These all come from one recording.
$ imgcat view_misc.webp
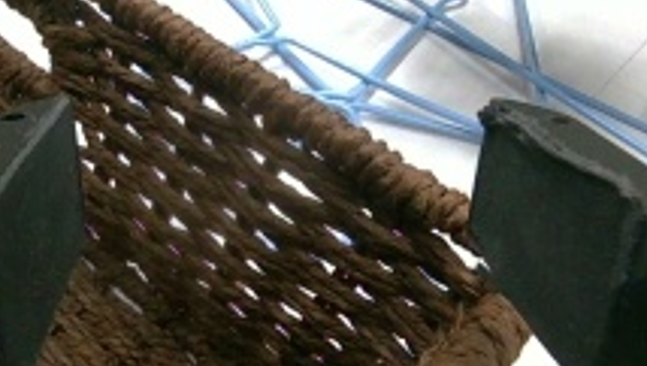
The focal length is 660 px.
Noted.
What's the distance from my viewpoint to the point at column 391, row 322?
15.4 cm
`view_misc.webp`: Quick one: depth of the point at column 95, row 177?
20.2 cm
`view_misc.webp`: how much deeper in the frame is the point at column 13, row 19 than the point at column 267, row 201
16.0 cm
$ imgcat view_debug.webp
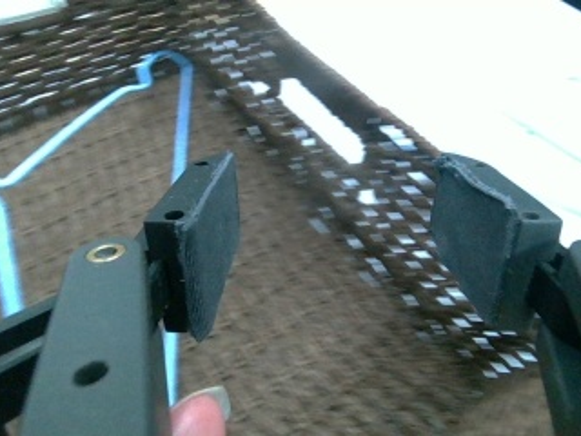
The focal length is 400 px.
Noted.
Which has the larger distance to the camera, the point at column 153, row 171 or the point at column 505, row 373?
The point at column 153, row 171
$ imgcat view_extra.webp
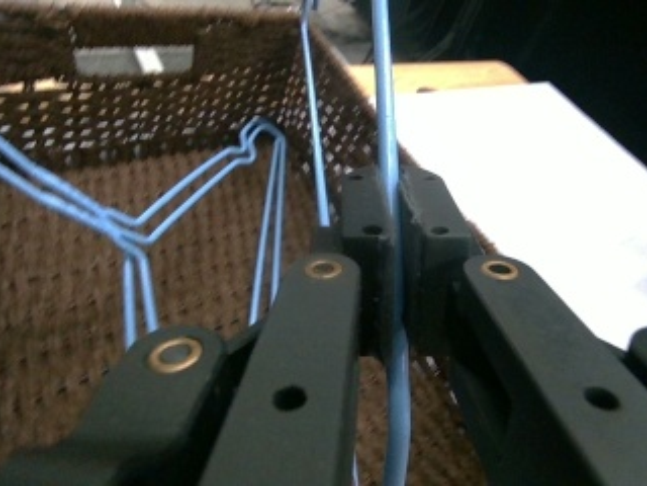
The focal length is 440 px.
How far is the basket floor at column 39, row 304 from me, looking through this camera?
28.0 cm
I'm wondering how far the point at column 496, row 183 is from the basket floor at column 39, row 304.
44.5 cm
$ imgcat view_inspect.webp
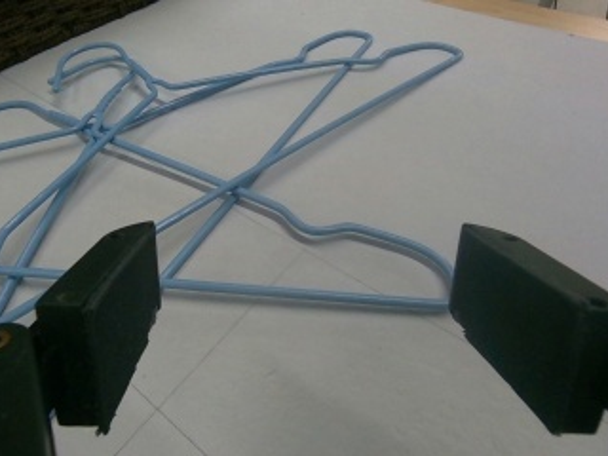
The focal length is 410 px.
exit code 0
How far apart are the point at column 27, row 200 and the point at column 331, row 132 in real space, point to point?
17.9 cm
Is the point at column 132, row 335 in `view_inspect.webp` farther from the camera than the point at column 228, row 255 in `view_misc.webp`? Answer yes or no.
No
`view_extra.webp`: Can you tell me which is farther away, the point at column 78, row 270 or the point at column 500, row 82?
The point at column 500, row 82
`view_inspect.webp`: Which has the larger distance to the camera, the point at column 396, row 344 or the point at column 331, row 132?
The point at column 331, row 132
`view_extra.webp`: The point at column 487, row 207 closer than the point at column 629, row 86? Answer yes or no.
Yes
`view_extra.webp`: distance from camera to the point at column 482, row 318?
7.1 cm
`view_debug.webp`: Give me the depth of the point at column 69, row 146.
30.6 cm
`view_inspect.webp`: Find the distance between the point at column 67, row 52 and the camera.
31.7 cm
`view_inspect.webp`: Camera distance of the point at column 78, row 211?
20.8 cm
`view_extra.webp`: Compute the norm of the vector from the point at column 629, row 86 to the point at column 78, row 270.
142.3 cm
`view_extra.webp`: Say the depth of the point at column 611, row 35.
119.7 cm
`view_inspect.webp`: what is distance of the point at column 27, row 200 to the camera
21.3 cm
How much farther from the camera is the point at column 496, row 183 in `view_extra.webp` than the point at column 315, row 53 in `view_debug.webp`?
27.1 cm
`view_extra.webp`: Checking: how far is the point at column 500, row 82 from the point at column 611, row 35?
78.1 cm
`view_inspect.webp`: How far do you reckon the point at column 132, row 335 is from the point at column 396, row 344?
11.6 cm
